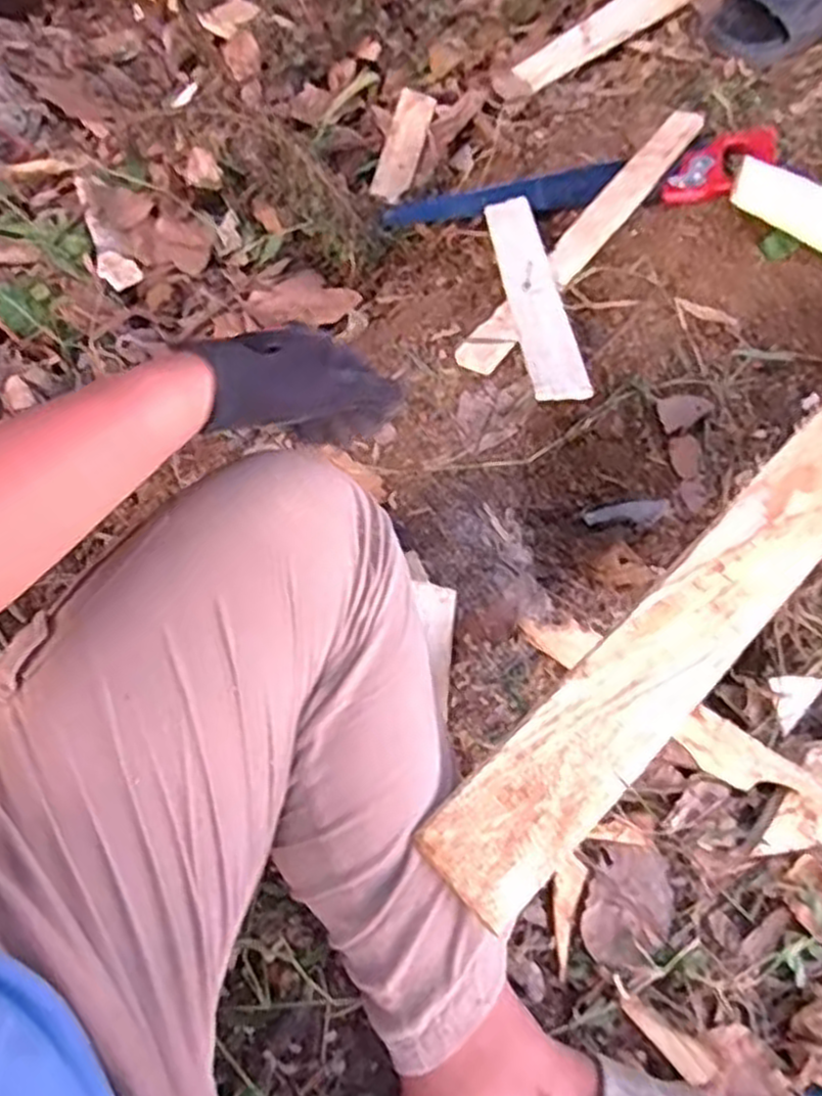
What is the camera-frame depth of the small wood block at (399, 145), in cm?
114.2
